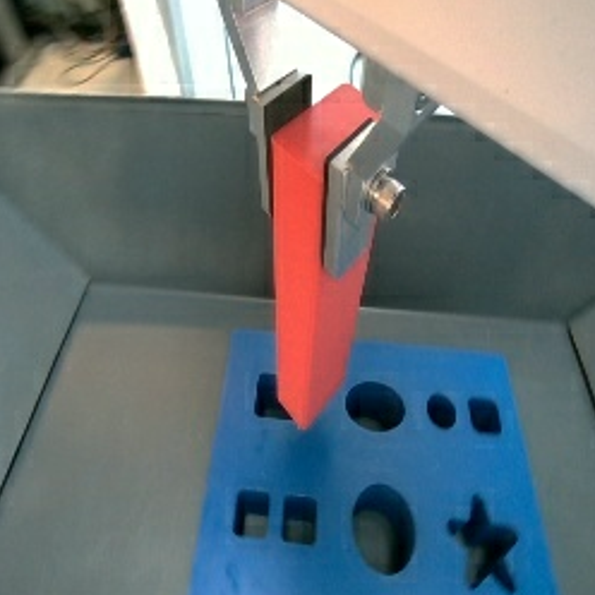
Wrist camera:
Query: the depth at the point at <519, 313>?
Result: 385 mm
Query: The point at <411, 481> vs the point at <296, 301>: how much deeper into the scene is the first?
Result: 92 mm
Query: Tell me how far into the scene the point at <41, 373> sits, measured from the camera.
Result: 347 mm
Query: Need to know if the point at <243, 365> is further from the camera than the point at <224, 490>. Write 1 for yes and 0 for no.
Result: 1
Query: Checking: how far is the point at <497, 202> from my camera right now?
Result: 333 mm
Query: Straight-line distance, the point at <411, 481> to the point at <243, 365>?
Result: 142 mm
